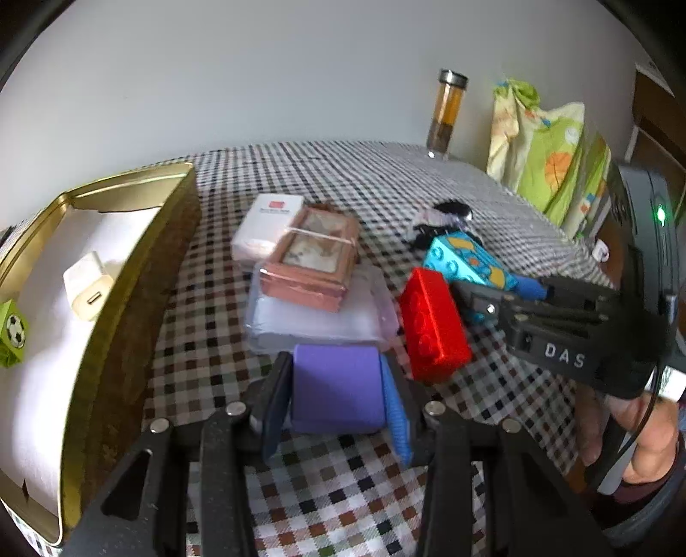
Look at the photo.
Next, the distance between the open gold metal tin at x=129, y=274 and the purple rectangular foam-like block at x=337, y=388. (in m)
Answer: Roughly 0.112m.
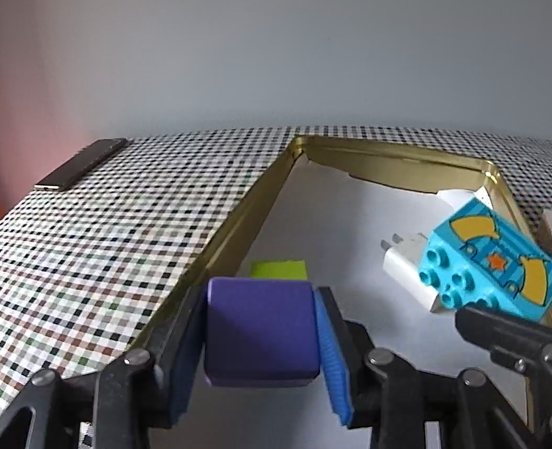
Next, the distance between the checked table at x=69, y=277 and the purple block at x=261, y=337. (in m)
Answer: Roughly 0.203m.
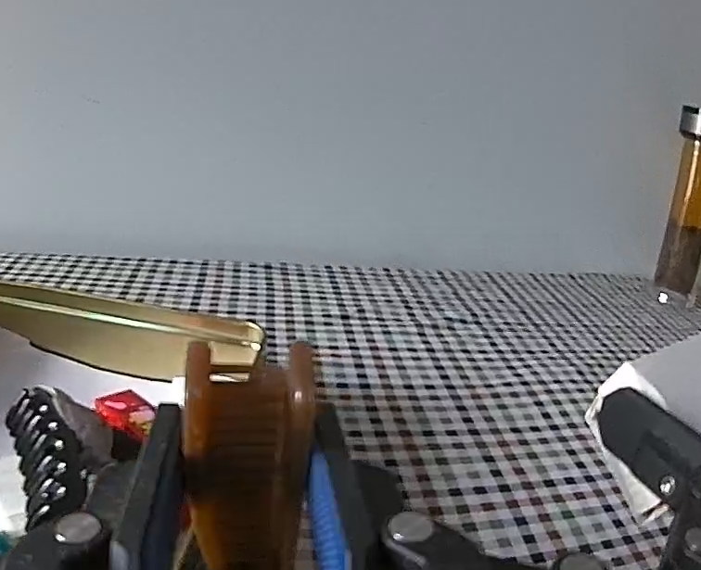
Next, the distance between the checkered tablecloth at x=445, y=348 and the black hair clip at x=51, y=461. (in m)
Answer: Roughly 0.292m.
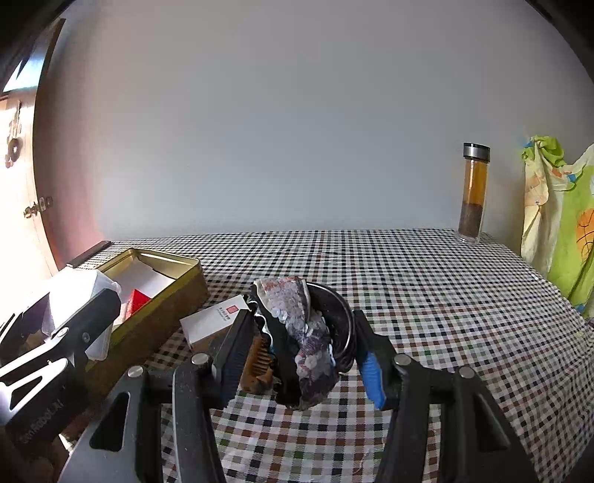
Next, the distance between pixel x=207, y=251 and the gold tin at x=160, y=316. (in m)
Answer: Roughly 0.228m.
